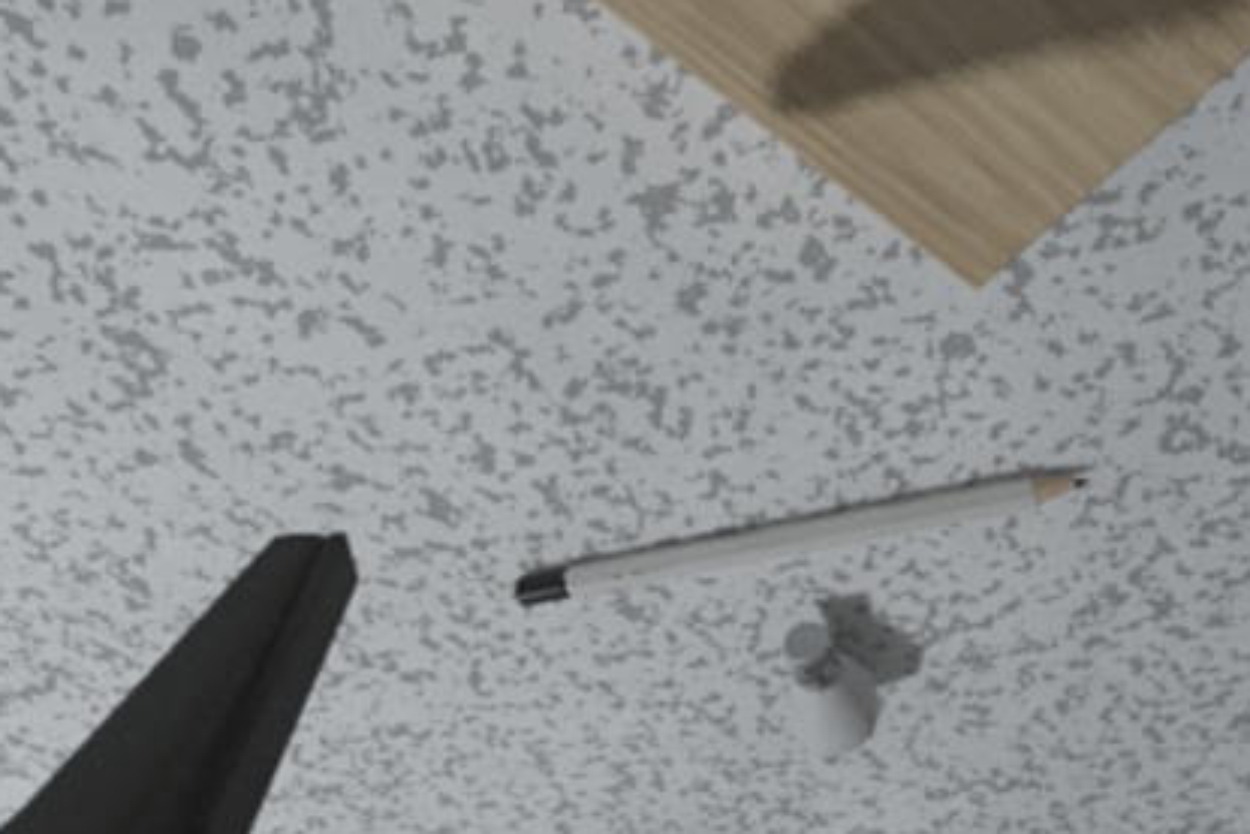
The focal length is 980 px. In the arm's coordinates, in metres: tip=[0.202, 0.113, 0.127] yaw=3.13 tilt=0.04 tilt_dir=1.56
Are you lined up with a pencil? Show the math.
Pencil: at (790, 537)
Where the gripper would land: (793, 147)
Gap right in the image ≈ 0.004 m
Gap up in the image ≈ -0.093 m
Image right, in the arm's axes = (cos(yaw), sin(yaw)) = (cos(3.13), sin(3.13)) = (-1.000, 0.012)
Image up, in the arm's axes = (-sin(yaw), cos(yaw)) = (-0.012, -1.000)
Move = gap right × image right + gap up × image up = 0.004 × (-1.000, 0.012) + (-0.093) × (-0.012, -1.000) = (-0.003, 0.093) m
Goal = tip + move = (0.202, 0.113) + (-0.003, 0.093) = (0.199, 0.206) m
Distance to move = √((-0.003)² + 0.093²) = 0.093 m
Lined up (within 0.02 m)? 0.093 ≥ 0.02, so no
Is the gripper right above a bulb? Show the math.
Bulb: at (826, 693)
Where the gripper would land: (793, 147)
Gap right in the image ≈ 0.015 m
Gap up in the image ≈ -0.134 m
Image right, in the arm's axes = (cos(yaw), sin(yaw)) = (cos(3.13), sin(3.13)) = (-1.000, 0.012)
Image up, in the arm's axes = (-sin(yaw), cos(yaw)) = (-0.012, -1.000)
Move = gap right × image right + gap up × image up = 0.015 × (-1.000, 0.012) + (-0.134) × (-0.012, -1.000) = (-0.013, 0.134) m
Goal = tip + move = (0.202, 0.113) + (-0.013, 0.134) = (0.189, 0.247) m
Distance to move = √((-0.013)² + 0.134²) = 0.135 m
Lined up (within 0.02 m)? 0.135 ≥ 0.02, so no
